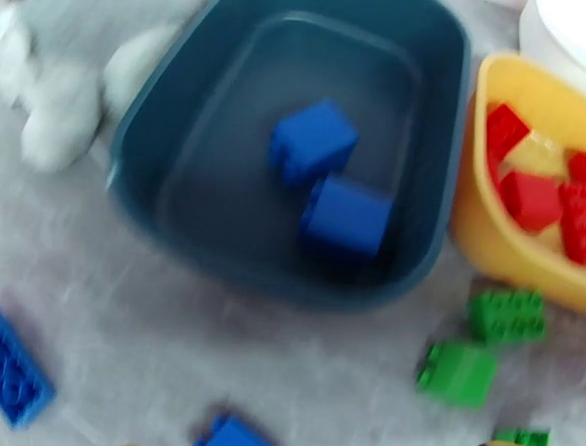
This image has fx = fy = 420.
> what depth is the spot at (x=579, y=7) at
(in m) Round it.
Around 0.34 m.
> what depth is the spot at (x=502, y=207) at
(in m) Round it.
Around 0.25 m.
> what depth is the spot at (x=466, y=208) at
(in m) Round it.
Around 0.23 m.
> what depth is the spot at (x=480, y=168) at
(in m) Round it.
Around 0.20 m.
> what depth is the spot at (x=350, y=46) at
(in m) Round it.
Around 0.31 m.
